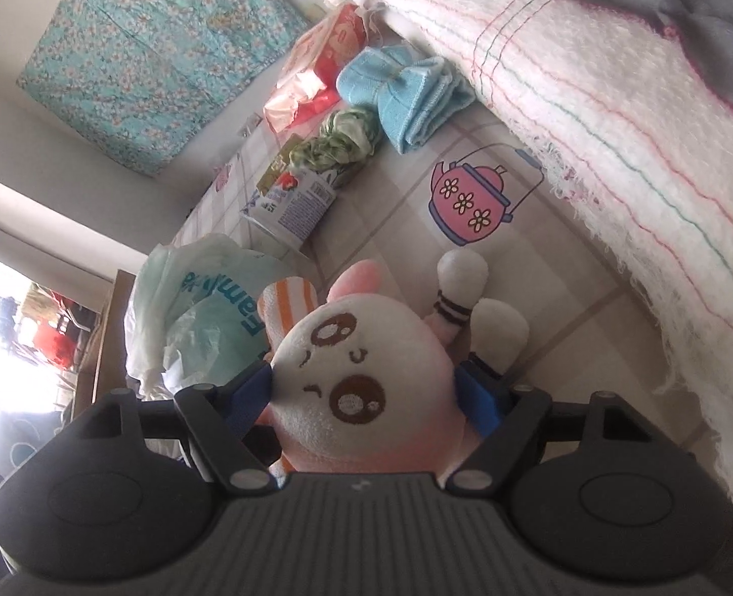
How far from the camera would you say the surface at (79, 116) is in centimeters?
155.8 cm
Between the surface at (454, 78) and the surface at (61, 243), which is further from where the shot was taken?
the surface at (61, 243)
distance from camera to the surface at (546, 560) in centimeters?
3.9 cm
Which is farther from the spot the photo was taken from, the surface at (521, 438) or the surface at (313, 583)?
the surface at (521, 438)
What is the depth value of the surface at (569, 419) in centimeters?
8.0 cm
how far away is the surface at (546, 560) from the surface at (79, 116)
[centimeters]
254.5 cm
